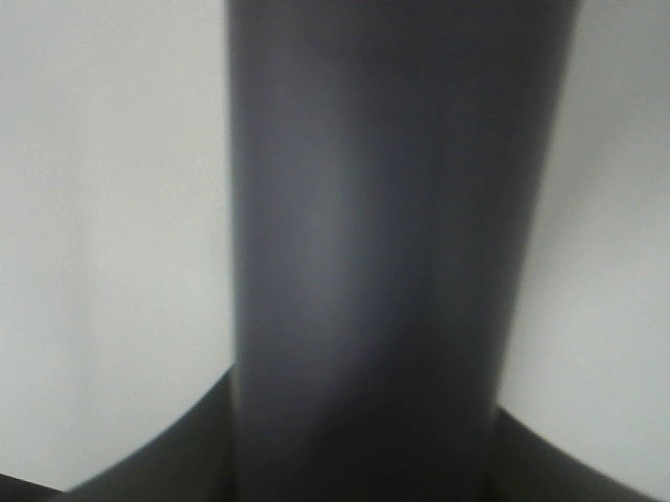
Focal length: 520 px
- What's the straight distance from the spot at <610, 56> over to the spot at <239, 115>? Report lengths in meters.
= 0.109
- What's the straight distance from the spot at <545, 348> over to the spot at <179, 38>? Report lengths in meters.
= 0.165
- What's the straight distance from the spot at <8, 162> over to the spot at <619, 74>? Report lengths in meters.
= 0.203
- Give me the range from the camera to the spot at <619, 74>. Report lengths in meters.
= 0.150
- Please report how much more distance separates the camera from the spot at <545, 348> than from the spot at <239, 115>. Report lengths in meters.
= 0.030
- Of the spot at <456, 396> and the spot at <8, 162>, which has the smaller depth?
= spot at <456, 396>
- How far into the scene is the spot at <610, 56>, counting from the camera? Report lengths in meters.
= 0.149
